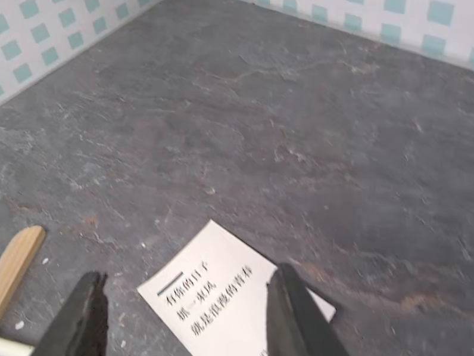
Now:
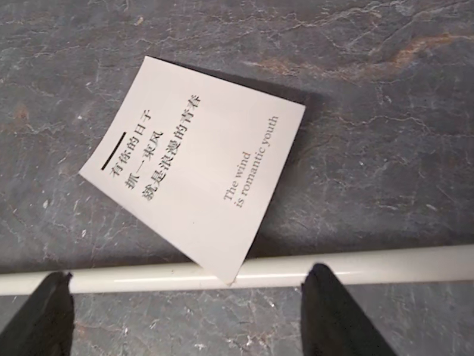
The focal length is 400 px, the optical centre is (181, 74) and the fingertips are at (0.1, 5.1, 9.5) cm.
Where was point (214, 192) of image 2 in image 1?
[252, 349]
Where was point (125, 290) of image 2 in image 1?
out of view
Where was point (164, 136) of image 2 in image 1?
[216, 288]
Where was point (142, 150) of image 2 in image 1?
[195, 292]
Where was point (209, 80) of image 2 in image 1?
[262, 259]
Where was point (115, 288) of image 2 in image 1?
out of view
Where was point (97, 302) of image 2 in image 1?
out of view
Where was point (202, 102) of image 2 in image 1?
[253, 274]
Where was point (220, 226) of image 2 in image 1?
out of view
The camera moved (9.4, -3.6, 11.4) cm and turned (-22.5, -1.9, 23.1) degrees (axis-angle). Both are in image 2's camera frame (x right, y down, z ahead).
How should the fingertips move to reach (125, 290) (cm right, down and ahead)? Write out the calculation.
Match in image 1: out of view, so can't triangulate
Depth by eye ≈ 24.3 cm
Right of the camera ≈ -3.4 cm
Down from the camera ≈ 12.2 cm
Offset = (right, down, depth) - fingertips = (-3.4, 12.2, 24.3) - (0.1, 5.1, 9.5) = (-3.5, 7.1, 14.8) cm
Between the fingers? no
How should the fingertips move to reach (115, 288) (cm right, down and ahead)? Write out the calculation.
Match in image 1: out of view, so can't triangulate
Depth by eye ≈ 24.6 cm
Right of the camera ≈ -4.0 cm
Down from the camera ≈ 12.3 cm
Offset = (right, down, depth) - fingertips = (-4.0, 12.3, 24.6) - (0.1, 5.1, 9.5) = (-4.1, 7.2, 15.1) cm
Between the fingers? no
